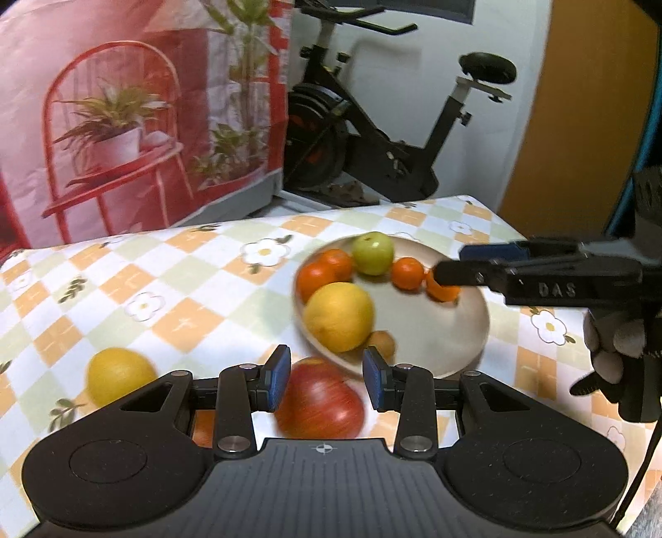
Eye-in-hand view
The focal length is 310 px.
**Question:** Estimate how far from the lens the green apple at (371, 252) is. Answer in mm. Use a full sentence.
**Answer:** The green apple at (371, 252) sits 320 millimetres from the camera.

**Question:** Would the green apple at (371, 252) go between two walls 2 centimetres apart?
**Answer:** No

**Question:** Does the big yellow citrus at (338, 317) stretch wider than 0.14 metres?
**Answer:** No

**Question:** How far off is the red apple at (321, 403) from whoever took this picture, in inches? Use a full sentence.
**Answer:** From where the picture was taken, the red apple at (321, 403) is about 6.9 inches away.

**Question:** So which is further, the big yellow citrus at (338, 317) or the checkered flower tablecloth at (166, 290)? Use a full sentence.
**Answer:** Of the pair the big yellow citrus at (338, 317) and the checkered flower tablecloth at (166, 290), the one farther out is the checkered flower tablecloth.

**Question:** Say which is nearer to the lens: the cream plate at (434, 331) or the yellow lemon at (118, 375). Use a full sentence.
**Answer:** When the cream plate at (434, 331) and the yellow lemon at (118, 375) are compared by distance to the camera, the closer is the yellow lemon.

